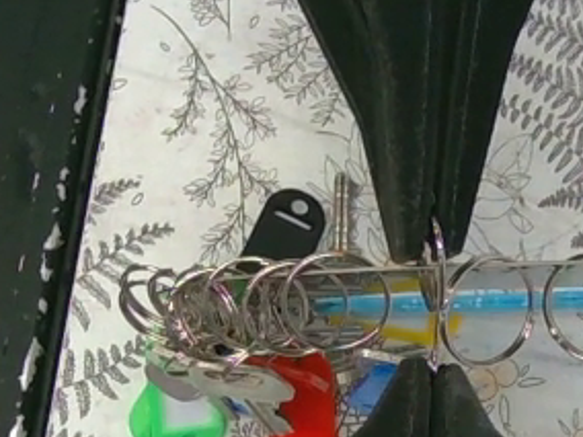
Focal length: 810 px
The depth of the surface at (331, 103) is 30cm.
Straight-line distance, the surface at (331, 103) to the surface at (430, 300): 16cm.
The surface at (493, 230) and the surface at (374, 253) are 4cm apart.
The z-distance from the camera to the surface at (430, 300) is 15cm.
